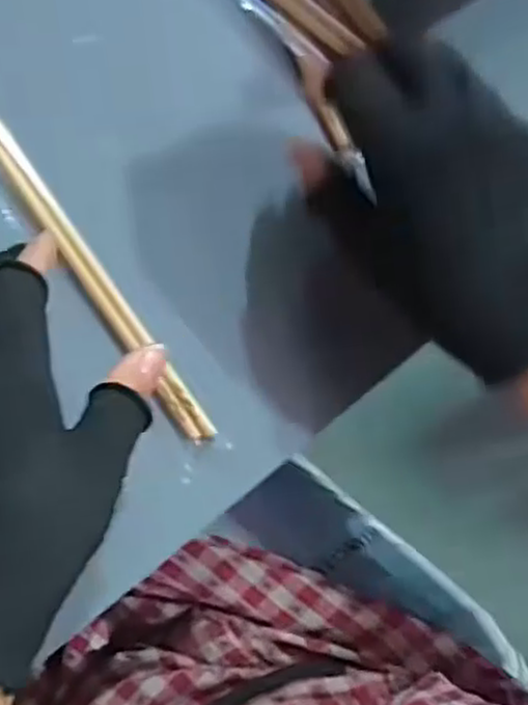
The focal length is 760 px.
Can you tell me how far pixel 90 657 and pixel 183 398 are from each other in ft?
0.695

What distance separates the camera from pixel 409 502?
0.969 metres

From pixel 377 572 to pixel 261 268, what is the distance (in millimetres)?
208

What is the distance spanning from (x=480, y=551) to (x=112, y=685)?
2.069ft

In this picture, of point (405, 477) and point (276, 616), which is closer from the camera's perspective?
point (276, 616)

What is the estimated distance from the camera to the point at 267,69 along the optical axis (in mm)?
389

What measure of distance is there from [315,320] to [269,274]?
0.033 metres

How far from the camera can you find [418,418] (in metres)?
0.955

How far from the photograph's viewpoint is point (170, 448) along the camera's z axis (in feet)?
1.200

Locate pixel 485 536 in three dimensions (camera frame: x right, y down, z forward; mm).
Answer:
(274, 228, 943)

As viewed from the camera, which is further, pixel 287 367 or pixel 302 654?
pixel 302 654

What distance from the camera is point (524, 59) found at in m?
0.476

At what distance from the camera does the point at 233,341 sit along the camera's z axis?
14.89 inches

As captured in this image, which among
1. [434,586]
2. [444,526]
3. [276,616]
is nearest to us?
[276,616]

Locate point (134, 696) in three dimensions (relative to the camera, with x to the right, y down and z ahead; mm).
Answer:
(-73, 194, 423)

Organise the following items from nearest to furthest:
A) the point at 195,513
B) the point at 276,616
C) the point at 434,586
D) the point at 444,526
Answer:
the point at 195,513
the point at 276,616
the point at 434,586
the point at 444,526

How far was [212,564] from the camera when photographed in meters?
0.432

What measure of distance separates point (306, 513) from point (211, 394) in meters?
0.137

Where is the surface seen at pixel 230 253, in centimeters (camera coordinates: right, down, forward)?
(-1.7, -4.9, 38.3)

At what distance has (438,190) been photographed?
0.983 feet

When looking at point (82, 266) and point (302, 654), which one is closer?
point (82, 266)

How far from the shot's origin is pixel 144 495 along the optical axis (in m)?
0.362

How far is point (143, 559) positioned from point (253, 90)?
23.9 cm
